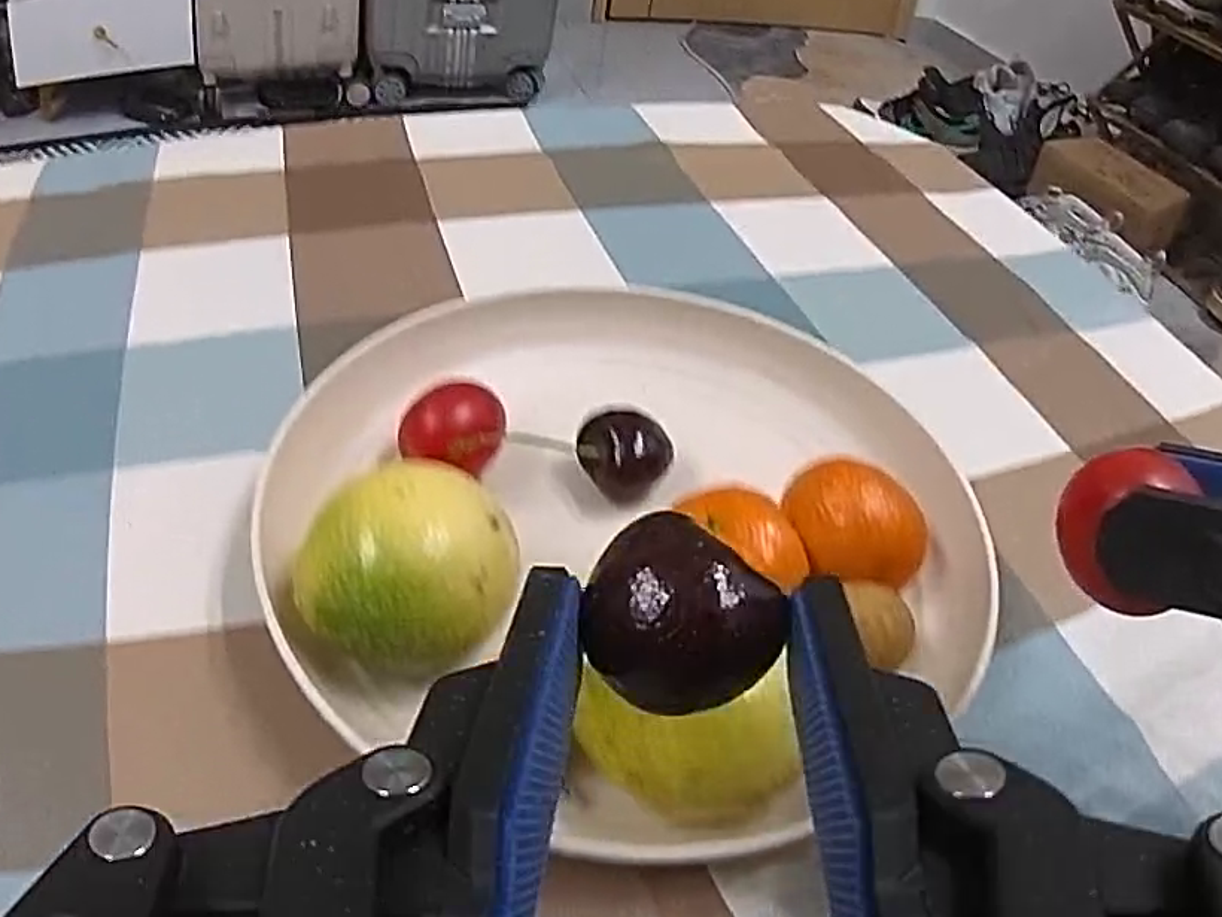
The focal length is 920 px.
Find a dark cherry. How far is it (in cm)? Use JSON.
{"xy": [623, 454], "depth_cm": 27.7}
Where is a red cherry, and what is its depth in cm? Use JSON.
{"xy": [452, 424], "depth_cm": 26.5}
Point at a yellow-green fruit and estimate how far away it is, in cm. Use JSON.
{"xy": [695, 755], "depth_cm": 17.9}
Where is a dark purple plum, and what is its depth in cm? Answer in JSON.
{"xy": [683, 635], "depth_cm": 11.4}
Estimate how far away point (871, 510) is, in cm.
24.9
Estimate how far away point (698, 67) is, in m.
2.22
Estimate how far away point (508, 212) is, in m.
0.43
